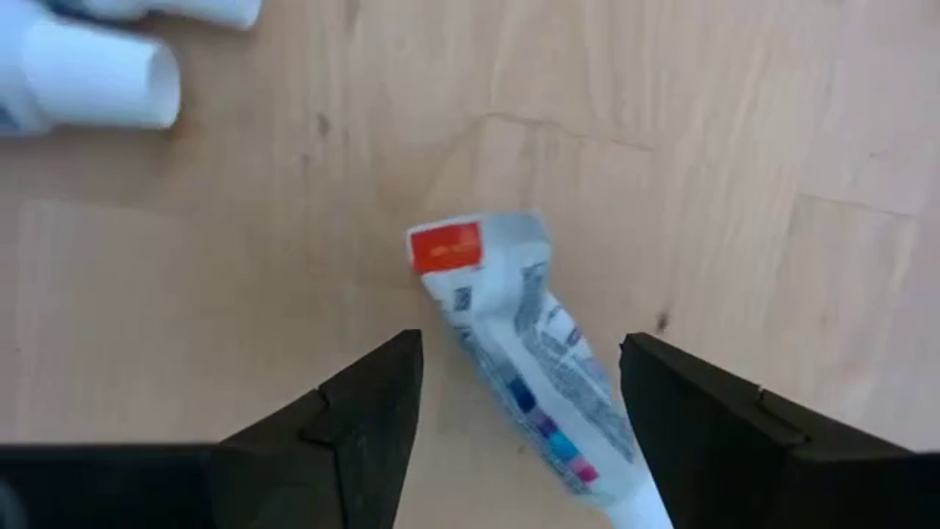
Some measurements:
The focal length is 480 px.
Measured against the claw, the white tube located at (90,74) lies left.
